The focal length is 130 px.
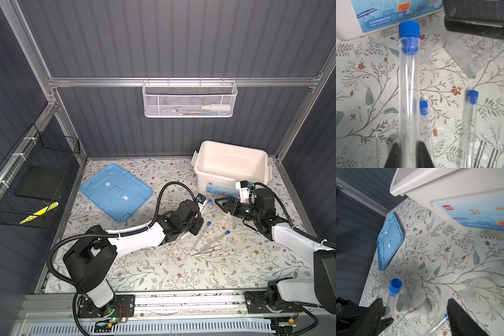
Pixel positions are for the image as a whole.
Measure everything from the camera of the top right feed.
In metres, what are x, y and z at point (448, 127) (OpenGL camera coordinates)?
(0.045, -0.065, -0.214)

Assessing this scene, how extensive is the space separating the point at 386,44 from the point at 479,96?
0.201m

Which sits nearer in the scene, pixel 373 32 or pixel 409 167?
pixel 409 167

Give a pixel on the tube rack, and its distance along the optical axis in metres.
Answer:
[467, 56], 0.264 metres

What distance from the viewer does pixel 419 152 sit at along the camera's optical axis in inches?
3.28

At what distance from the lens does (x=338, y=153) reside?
0.179 meters

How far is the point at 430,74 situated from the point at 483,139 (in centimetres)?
13.0

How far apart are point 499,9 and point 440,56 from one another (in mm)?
193

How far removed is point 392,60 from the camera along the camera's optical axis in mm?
242

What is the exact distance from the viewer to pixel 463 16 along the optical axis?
0.074 m

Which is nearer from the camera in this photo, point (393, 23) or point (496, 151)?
point (496, 151)

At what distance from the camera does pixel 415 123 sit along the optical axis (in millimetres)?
89

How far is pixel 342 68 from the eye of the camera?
0.730 ft

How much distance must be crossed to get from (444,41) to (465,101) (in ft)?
0.406

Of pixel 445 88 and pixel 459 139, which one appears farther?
pixel 445 88

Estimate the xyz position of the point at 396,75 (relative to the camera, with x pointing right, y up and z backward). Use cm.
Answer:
(-4.5, 1.5, -23.3)

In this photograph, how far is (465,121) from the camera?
22.1 cm

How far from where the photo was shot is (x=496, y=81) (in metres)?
0.256
